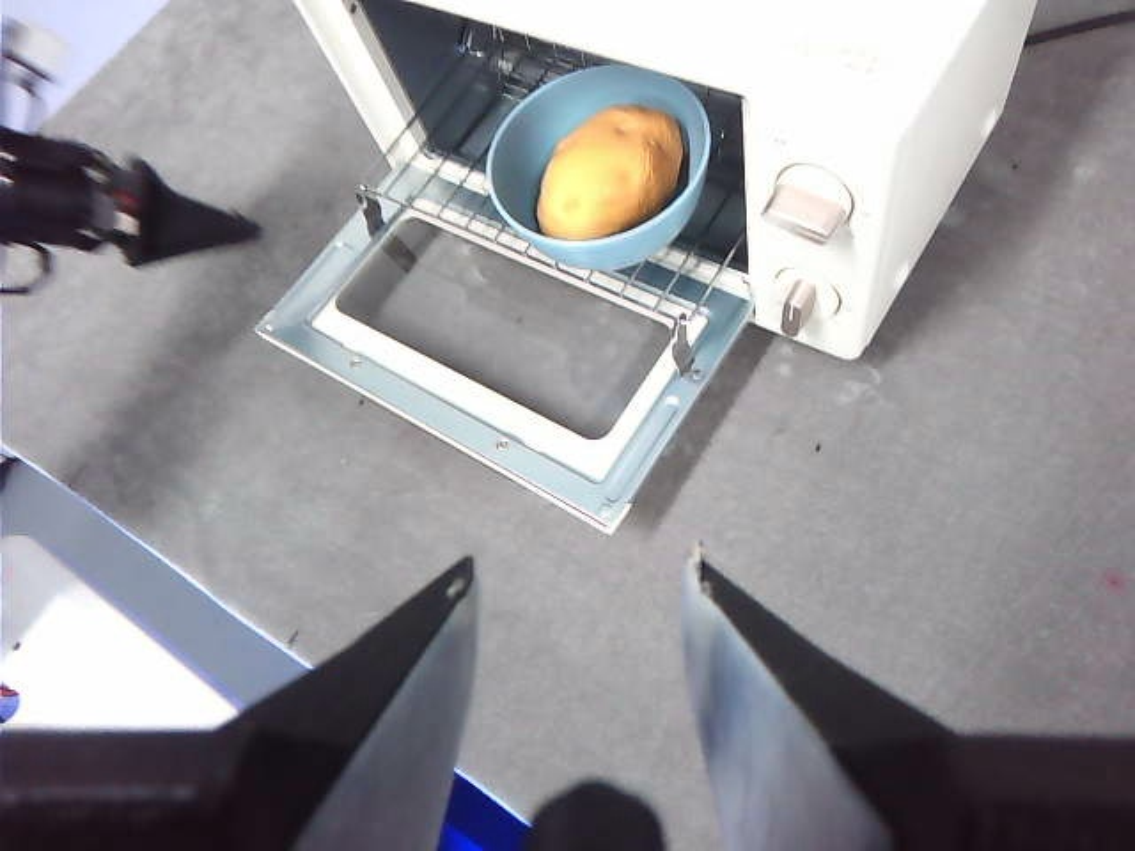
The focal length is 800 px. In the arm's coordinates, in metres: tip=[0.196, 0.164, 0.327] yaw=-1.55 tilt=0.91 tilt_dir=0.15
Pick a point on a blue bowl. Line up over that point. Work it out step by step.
Blue bowl: at (516, 156)
Spot straight below the gripper: (677, 789)
Error right in the picture ≈ -0.065 m
Error up in the picture ≈ 0.309 m
Picture right, in the arm's axes = (cos(yaw), sin(yaw)) = (cos(-1.55), sin(-1.55)) = (0.021, -1.000)
Picture up, in the arm's axes = (-sin(yaw), cos(yaw)) = (1.000, 0.021)
Move = error right × picture right + error up × picture up = -0.065 × (0.021, -1.000) + 0.309 × (1.000, 0.021) = (0.308, 0.071) m
Target = tip + move = (0.196, 0.164) + (0.308, 0.071) = (0.504, 0.235) m
Distance to move = √(0.308² + 0.071²) = 0.316 m
Lined up before moving (within 0.02 m)? 0.316 ≥ 0.02, so no
